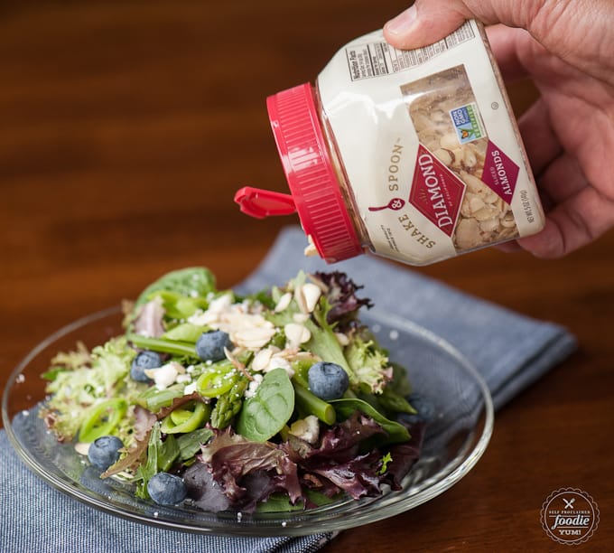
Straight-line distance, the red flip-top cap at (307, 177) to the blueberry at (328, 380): 0.081 meters.
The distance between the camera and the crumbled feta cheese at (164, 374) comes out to 0.537 meters.
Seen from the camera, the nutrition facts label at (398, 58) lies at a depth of 0.498 meters.
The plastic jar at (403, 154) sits 0.485 meters from the camera.
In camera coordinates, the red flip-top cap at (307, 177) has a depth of 0.501 meters.
